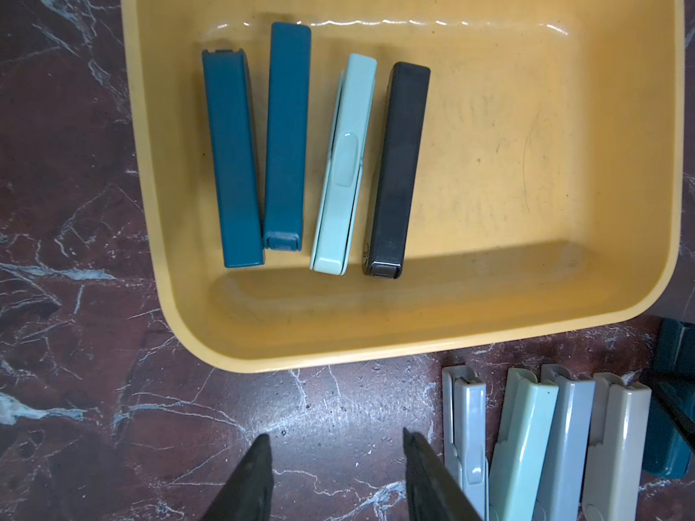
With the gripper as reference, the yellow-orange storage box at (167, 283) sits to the left.
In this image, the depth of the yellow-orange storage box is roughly 172mm.
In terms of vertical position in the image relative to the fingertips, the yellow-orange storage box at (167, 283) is further up.
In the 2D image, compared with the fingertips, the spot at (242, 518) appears lower.
